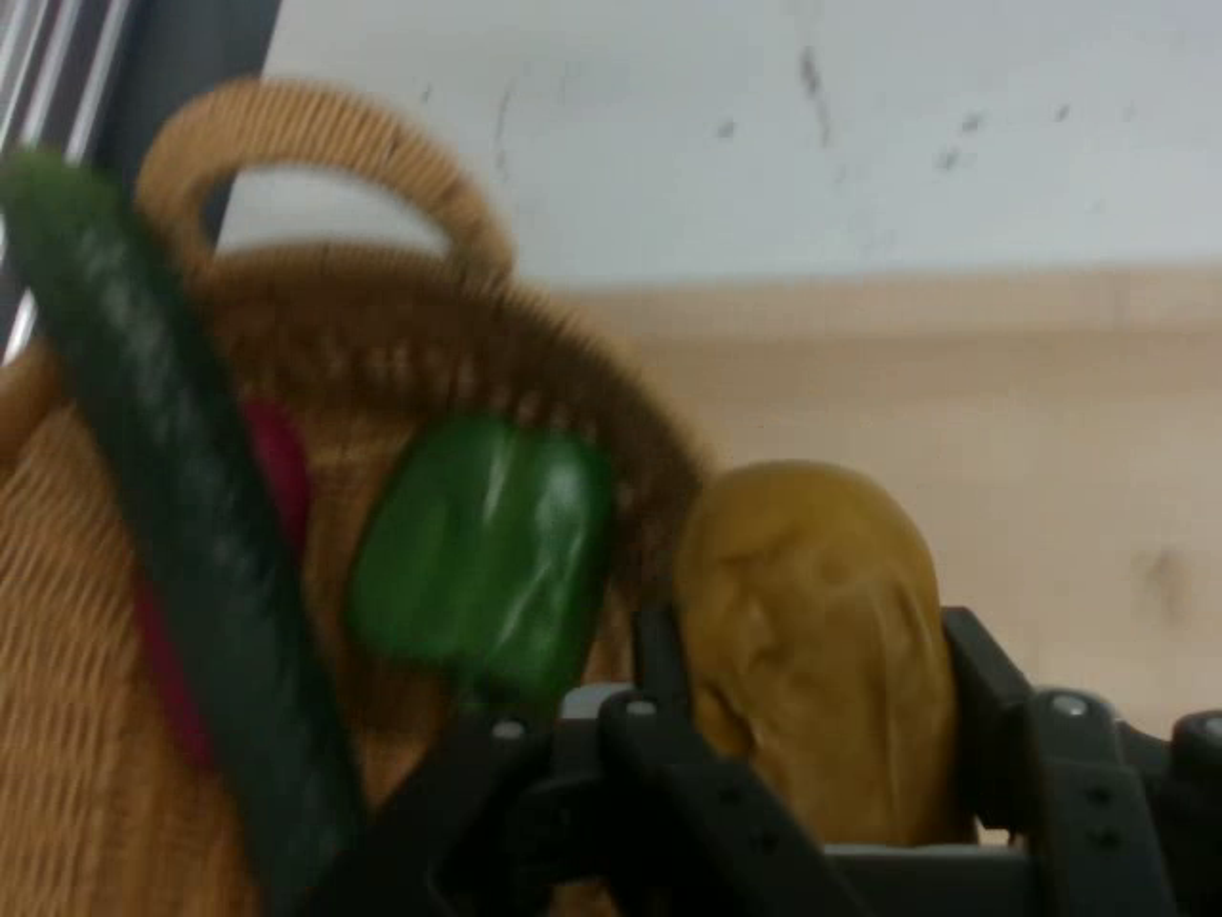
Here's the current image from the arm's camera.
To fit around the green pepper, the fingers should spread 0.07 m.
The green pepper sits 0.31 m from the camera.
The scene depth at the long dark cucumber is 0.29 m.
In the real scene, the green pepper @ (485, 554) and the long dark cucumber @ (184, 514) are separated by 0.08 m, point to point.
